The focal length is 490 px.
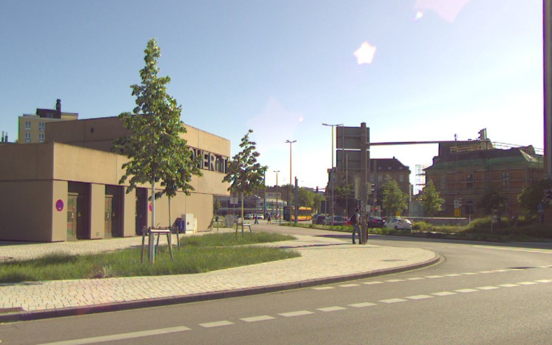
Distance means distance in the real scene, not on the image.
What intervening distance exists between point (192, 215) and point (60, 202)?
13.4 metres

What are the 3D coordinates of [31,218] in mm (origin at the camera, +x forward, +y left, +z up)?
(22113, 11581, -2053)

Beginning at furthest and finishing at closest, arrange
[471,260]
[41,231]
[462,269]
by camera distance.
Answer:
1. [41,231]
2. [471,260]
3. [462,269]

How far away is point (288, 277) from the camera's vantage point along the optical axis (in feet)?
33.7

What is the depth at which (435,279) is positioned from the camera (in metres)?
10.7

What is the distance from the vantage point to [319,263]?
13338 millimetres

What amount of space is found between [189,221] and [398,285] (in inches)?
1024

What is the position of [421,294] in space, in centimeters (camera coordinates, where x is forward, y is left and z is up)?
(890, -248, -203)

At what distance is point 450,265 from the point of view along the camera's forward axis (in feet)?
45.6

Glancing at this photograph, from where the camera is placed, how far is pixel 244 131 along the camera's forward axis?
26943 mm

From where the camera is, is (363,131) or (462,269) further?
(363,131)

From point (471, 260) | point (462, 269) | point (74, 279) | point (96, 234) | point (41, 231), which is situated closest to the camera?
point (74, 279)

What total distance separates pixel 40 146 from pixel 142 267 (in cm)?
1353

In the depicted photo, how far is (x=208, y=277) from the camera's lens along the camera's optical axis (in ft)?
33.5

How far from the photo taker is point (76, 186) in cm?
2421

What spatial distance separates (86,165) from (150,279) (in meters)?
16.6

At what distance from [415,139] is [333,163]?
193 inches

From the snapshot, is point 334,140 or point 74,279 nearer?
point 74,279

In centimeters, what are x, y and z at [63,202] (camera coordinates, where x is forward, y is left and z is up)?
(2268, 1026, -135)

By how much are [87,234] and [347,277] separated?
17.5 metres

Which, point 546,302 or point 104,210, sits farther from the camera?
point 104,210

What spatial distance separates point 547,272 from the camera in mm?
12647

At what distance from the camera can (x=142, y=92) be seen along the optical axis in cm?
1350
